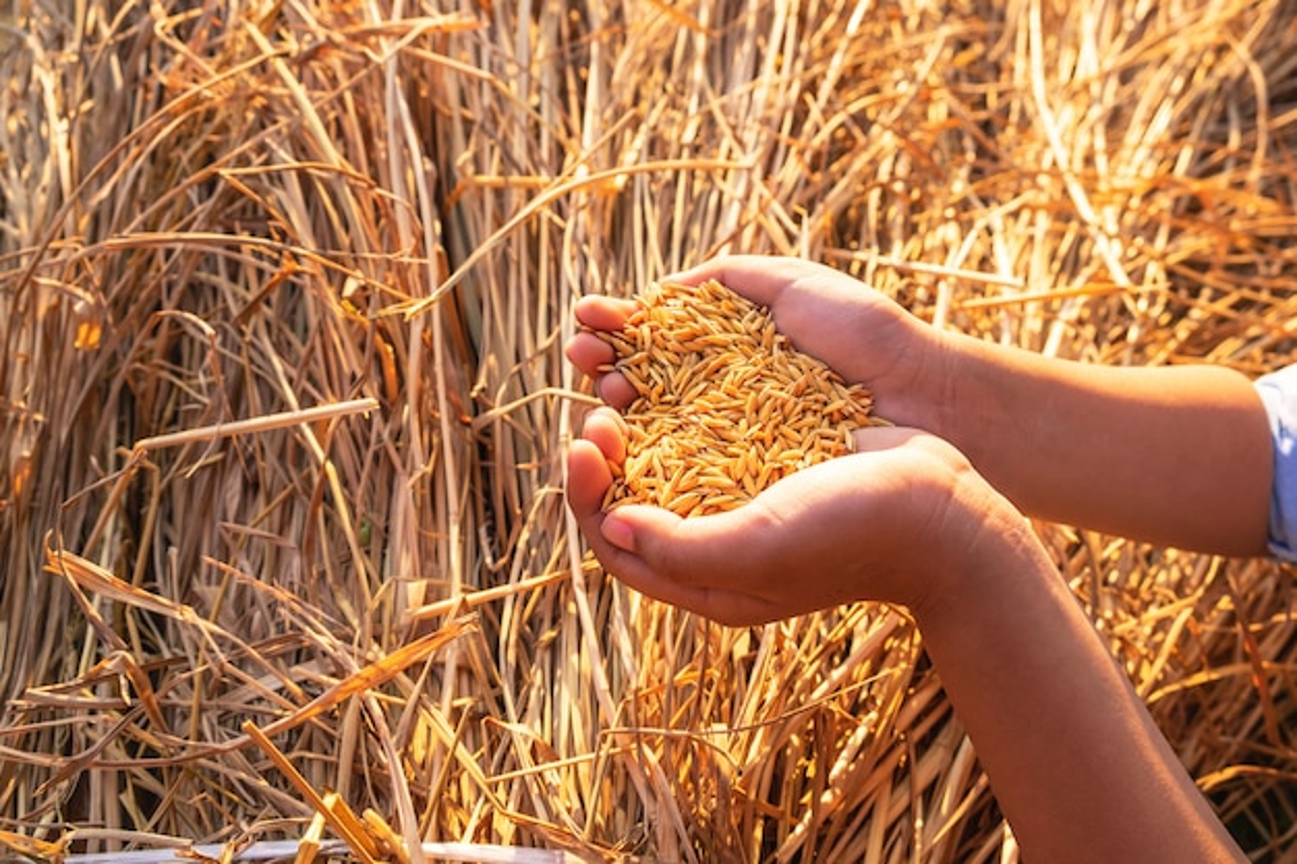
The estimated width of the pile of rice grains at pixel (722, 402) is 10 cm.
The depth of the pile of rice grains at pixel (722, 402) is 80 cm.
